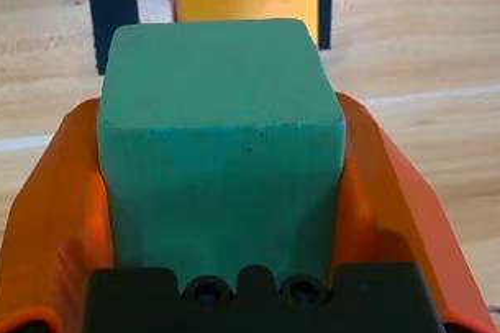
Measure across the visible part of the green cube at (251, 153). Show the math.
Actual size ≈ 4.0 cm
Opposite edges: (101, 157), (345, 151)
Size in pixels = √((345 - 101)² + (157 - 151)²) = 244 px
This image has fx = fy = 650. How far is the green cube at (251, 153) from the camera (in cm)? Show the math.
Depth = focal length × actual size / size in pixels = 650 × 4.0 / 244 = 10.7 cm
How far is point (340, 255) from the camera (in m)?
0.112
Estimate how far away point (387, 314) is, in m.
0.073
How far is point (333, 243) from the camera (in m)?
0.115
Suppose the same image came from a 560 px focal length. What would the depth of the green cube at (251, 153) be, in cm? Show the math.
Depth = focal length × actual size / size in pixels = 560 × 4.0 / 244 = 9.2 cm
